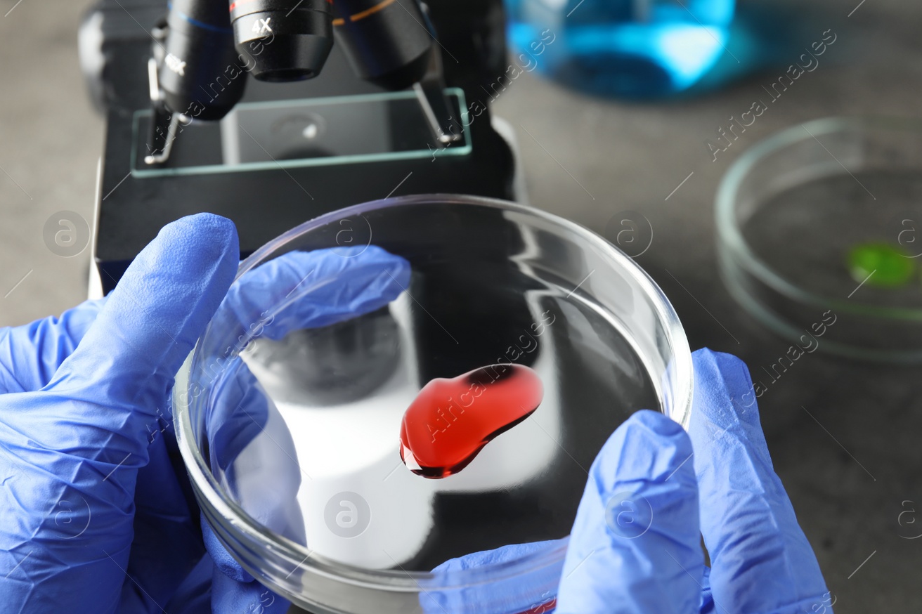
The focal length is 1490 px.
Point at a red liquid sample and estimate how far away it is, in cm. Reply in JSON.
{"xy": [465, 416], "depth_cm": 29.2}
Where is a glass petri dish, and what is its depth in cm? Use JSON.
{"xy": [357, 393], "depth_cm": 30.2}
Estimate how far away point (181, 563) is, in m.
0.312
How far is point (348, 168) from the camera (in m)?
0.325
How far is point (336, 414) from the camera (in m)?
0.299
